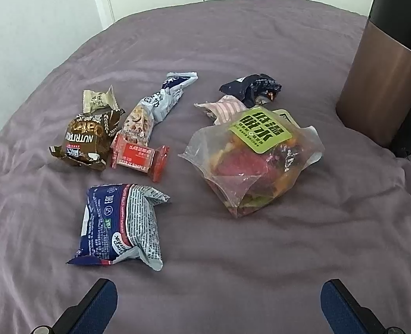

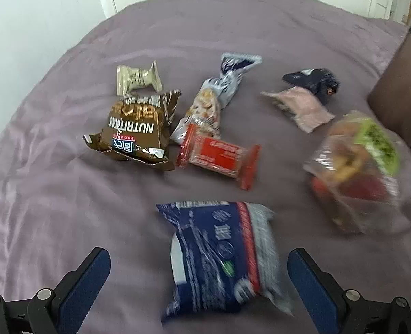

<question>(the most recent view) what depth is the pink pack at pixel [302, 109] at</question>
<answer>183mm</answer>
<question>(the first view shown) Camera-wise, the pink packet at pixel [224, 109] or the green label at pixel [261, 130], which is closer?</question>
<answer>the green label</answer>
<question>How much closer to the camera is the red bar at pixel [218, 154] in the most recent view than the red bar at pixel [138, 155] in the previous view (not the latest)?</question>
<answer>73mm</answer>
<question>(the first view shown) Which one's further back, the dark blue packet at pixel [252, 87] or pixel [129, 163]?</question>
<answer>the dark blue packet at pixel [252, 87]</answer>
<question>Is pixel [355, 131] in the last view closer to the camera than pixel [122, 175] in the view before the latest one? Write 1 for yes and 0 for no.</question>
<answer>1</answer>
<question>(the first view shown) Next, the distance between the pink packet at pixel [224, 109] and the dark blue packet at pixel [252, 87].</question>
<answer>50mm</answer>
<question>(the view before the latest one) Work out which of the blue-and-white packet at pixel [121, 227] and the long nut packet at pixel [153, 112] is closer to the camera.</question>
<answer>the blue-and-white packet</answer>
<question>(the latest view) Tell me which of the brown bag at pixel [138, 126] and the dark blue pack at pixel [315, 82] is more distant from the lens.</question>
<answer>the dark blue pack</answer>
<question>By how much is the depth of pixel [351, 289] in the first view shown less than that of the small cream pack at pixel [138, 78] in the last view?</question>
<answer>93mm</answer>
